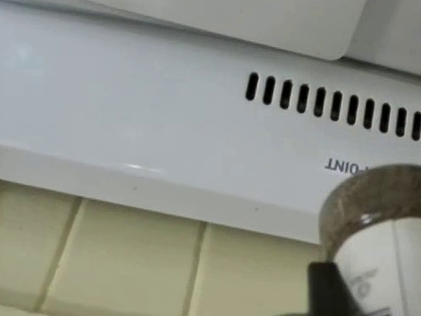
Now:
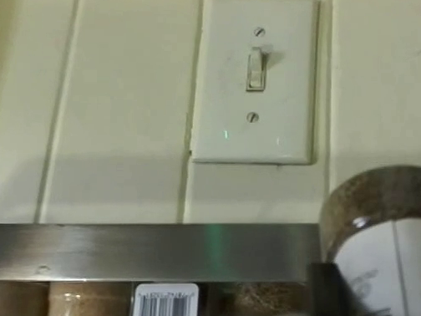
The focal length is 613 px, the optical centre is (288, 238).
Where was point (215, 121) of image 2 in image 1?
out of view
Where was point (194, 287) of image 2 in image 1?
out of view
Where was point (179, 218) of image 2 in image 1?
out of view
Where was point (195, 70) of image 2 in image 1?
out of view
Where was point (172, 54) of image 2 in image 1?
out of view
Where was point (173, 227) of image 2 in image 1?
out of view
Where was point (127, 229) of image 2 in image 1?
out of view
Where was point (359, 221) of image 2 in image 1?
moved
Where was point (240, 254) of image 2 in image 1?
out of view
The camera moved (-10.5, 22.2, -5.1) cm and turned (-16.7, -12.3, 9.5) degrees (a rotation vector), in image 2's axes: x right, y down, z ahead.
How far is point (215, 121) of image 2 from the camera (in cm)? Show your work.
Match in image 1: out of view, so can't triangulate
Depth ≈ 36.3 cm
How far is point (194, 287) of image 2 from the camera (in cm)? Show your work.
Match in image 1: out of view, so can't triangulate
Depth ≈ 27.5 cm
